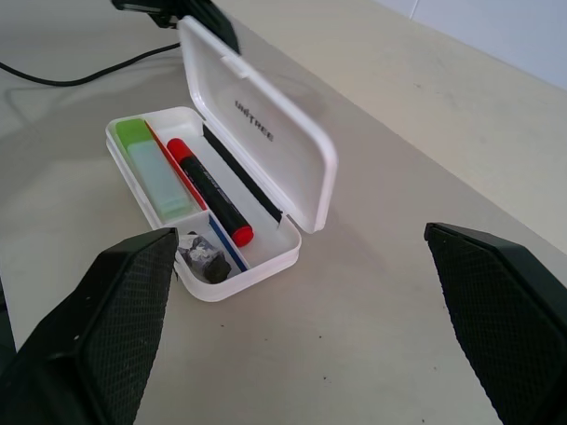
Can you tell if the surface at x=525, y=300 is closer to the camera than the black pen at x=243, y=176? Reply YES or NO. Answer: YES.
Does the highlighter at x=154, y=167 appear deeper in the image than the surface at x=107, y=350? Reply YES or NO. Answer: YES.
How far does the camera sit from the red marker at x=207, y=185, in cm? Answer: Its depth is about 28.7 cm.
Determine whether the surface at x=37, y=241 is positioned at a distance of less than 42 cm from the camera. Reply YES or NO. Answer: YES.
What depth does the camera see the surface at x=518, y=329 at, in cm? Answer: Maybe 6.6 cm.
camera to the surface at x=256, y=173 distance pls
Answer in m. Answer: It's about 0.305 m away.
